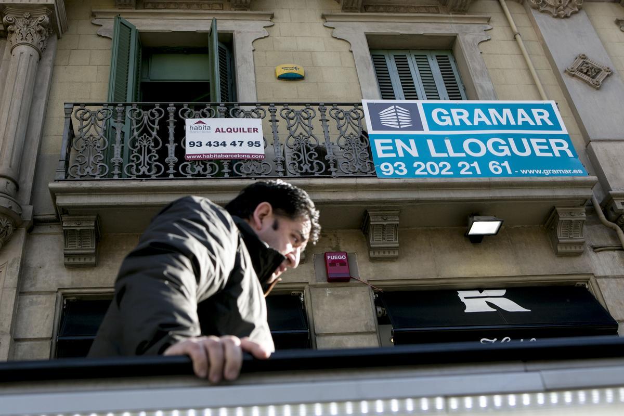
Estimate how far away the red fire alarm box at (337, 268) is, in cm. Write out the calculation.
Endpoints: (337, 251), (337, 282)
Real span ≈ 33.6 cm
Span in pixels = 282 - 251 = 31 px
Focal length ≈ 670 px
Distance = focal length * real span / span in pixels = 670 * 33.6 / 31 = 726.2 cm
